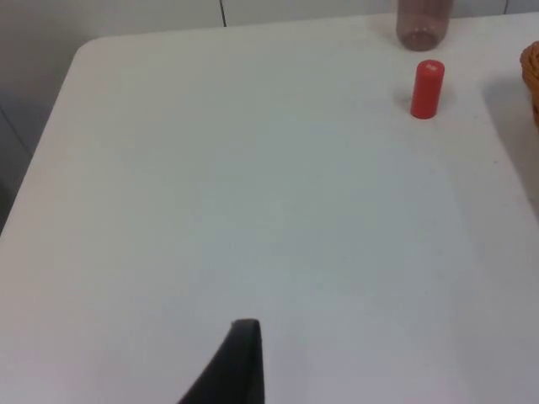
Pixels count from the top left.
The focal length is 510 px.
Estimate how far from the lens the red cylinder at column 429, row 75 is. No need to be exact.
0.56 meters

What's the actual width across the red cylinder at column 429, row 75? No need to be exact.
0.03 meters

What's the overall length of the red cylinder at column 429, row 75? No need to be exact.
0.07 meters

